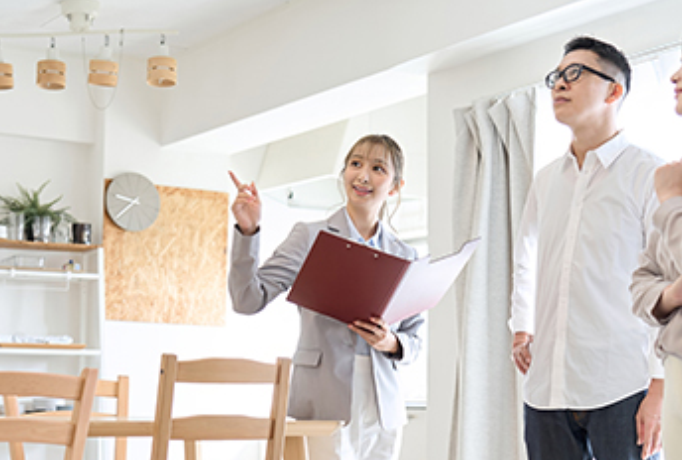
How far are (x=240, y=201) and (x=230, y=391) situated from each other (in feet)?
12.3

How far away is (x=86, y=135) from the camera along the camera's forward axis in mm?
6425

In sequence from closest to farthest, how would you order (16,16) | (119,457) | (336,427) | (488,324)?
1. (336,427)
2. (119,457)
3. (488,324)
4. (16,16)

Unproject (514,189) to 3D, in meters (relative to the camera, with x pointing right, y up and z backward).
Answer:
(0.59, 0.14, -4.22)

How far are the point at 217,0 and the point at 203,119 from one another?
89 cm

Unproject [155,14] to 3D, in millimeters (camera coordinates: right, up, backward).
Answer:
(-861, 997, -5687)

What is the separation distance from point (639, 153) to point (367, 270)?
74 centimetres

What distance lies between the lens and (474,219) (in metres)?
4.36

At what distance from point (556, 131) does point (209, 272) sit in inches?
116

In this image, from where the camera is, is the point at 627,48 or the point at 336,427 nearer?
the point at 336,427

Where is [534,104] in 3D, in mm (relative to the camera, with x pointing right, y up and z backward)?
(661, 430, -4234)

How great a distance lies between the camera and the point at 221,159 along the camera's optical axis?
6811 millimetres

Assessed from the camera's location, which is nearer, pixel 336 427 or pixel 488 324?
pixel 336 427

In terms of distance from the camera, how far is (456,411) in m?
4.30

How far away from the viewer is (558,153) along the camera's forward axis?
13.7 ft

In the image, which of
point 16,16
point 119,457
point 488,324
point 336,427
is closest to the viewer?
point 336,427

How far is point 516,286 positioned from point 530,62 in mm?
1226

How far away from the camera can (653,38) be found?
3.88 m

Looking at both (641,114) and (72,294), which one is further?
(72,294)

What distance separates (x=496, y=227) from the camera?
4.31 metres

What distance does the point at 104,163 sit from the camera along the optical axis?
6.36 meters

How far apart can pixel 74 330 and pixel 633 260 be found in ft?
12.9

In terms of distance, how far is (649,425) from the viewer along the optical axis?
279 cm
